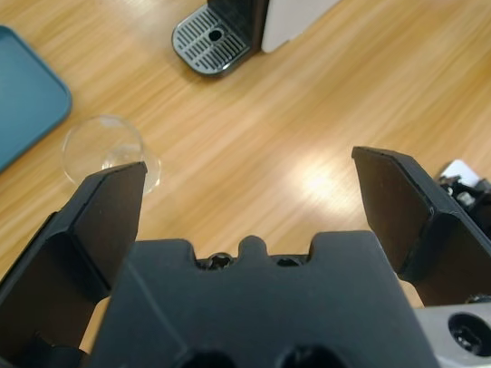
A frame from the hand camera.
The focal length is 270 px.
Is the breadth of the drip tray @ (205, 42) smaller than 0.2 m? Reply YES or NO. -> YES.
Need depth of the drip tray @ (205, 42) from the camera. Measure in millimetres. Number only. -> 329
